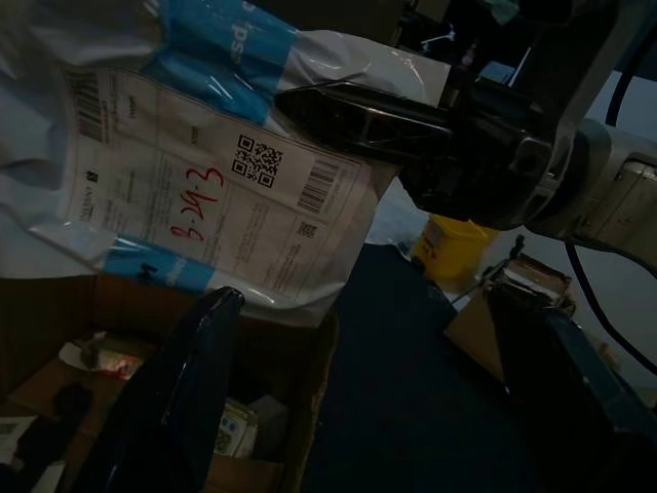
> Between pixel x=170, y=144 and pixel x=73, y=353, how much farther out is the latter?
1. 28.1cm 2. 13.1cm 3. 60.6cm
1
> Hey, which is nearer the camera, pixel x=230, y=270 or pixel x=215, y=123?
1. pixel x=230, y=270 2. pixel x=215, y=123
2
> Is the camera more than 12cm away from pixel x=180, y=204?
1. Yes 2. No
1
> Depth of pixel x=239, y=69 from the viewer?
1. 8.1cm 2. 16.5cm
2
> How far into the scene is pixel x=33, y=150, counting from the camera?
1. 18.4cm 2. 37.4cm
1
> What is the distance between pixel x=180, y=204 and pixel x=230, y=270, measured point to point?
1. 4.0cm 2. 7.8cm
1
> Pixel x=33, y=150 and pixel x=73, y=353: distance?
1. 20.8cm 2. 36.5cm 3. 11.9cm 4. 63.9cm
2
